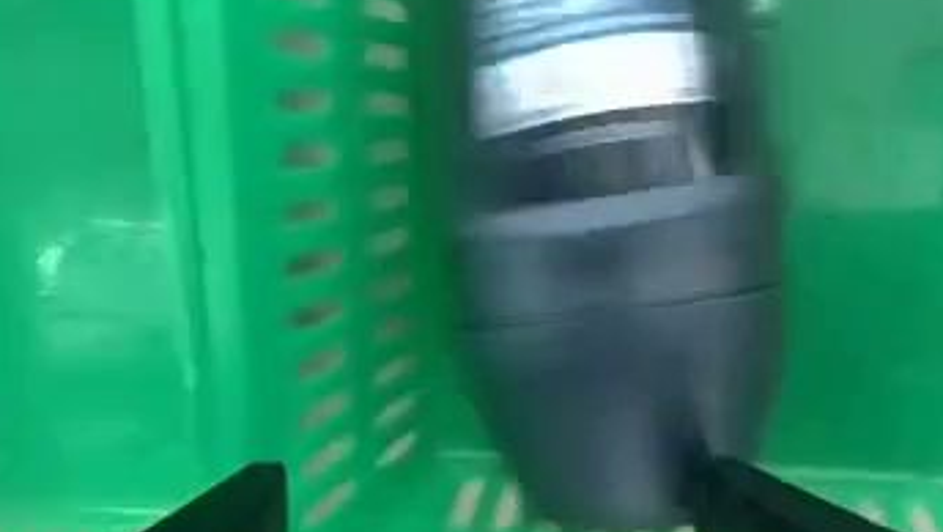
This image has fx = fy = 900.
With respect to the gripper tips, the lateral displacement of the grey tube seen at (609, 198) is 1 centimetre to the right.
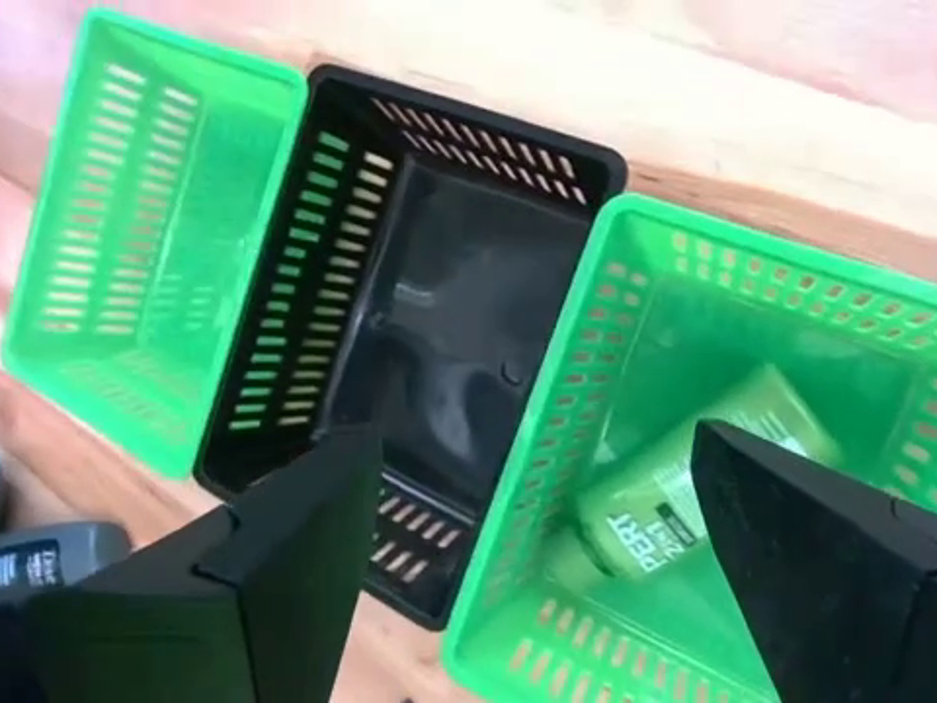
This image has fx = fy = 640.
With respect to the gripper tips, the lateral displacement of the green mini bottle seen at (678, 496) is 5 centimetres to the right.
